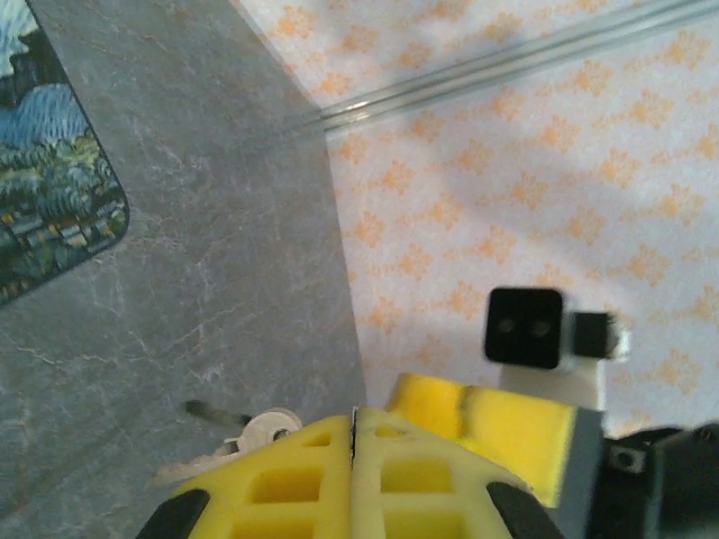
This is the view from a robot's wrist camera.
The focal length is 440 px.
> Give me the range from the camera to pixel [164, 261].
The depth is 27.2 centimetres.
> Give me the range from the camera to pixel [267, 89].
The depth is 50.2 centimetres.
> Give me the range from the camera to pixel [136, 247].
The depth is 25.1 centimetres.
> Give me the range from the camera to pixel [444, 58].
The depth is 66.3 centimetres.
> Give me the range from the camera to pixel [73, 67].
The depth is 23.3 centimetres.
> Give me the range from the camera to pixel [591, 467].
The depth is 15.3 centimetres.
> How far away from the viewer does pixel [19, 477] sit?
It's roughly 16.7 centimetres from the lens.
